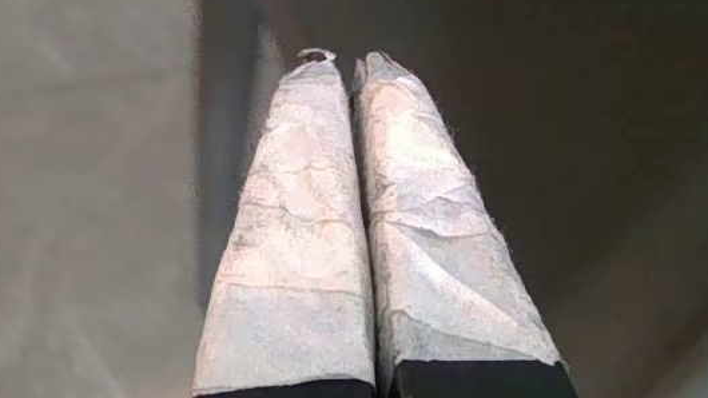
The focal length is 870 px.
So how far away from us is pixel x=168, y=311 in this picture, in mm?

900mm.

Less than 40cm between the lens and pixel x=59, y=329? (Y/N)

N.

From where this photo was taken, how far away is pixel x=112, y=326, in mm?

880mm.

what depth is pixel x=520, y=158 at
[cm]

32.6cm.

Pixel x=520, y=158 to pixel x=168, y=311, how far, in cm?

64.2cm.

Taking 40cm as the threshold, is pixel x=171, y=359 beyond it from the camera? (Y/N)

Y.

